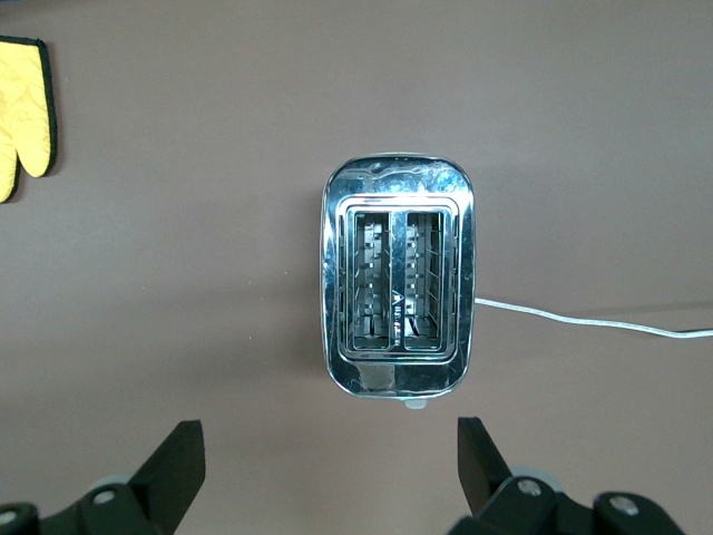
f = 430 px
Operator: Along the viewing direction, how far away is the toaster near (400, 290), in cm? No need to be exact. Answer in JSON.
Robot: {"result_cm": 42}
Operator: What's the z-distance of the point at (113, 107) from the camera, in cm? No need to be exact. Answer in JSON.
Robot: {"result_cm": 59}
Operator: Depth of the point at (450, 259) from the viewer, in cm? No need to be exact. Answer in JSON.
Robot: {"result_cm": 42}
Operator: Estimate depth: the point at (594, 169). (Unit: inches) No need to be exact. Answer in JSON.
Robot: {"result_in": 23}
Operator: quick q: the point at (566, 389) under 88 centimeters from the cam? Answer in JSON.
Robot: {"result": true}
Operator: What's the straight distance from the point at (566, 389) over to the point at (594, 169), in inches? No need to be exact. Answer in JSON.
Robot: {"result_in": 12}
